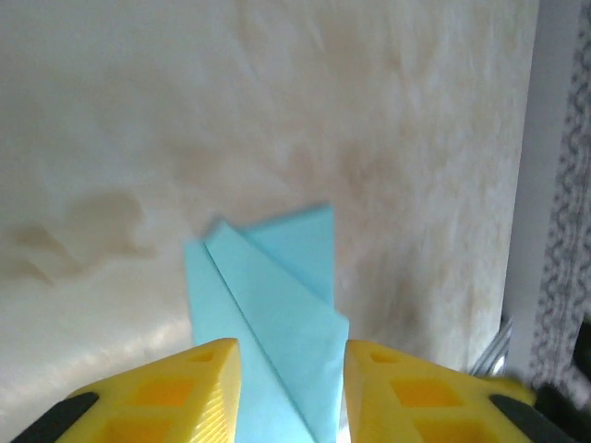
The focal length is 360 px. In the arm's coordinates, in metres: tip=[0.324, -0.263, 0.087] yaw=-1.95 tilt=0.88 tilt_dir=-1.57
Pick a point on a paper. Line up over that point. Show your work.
Paper: pixel (259, 281)
Where the gripper would land: (153, 291)
Error right in the image: about 0.055 m
Error up in the image: about -0.008 m (measured in the arm's xy plane; from this camera angle, the point appears above the landing spot)
Image right, in the arm's axes = (cos(yaw), sin(yaw)) = (cos(-1.95), sin(-1.95)) = (-0.370, -0.929)
Image up, in the arm's axes = (-sin(yaw), cos(yaw)) = (0.929, -0.370)
Move = error right * image right + error up * image up = 0.055 * (-0.370, -0.929) + (-0.008) * (0.929, -0.370) = (-0.028, -0.048) m
New position = tip + move = (0.324, -0.263) + (-0.028, -0.048) = (0.296, -0.311) m
Distance to move = sqrt((-0.028)^2 + (-0.048)^2) = 0.056 m
Already lined up (within 0.02 m)? 0.056 >= 0.02, so no
